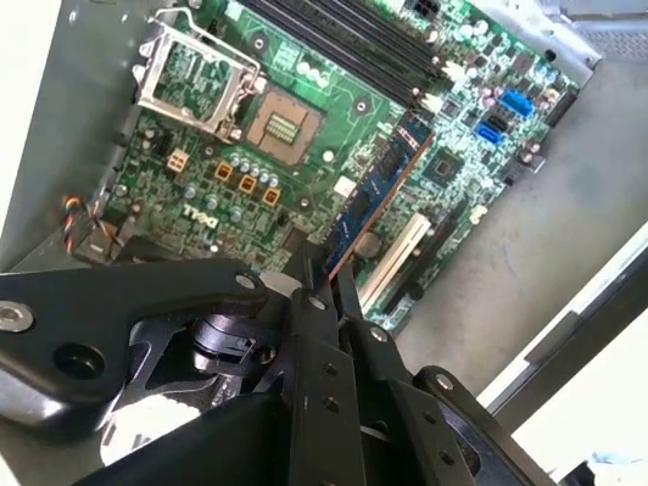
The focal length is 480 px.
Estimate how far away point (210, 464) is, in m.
0.069
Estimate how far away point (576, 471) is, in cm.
94.4
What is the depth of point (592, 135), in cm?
28.8
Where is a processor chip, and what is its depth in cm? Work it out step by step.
Position in the image: (284, 127)
Edges: (269, 155), (297, 101)
Size in the image = √((297 - 269)² + (155 - 101)²) = 61 px
Real size ≈ 3.9 cm
Depth = focal length × real size / size in the image = 480 × 3.9 / 61 = 30.7 cm
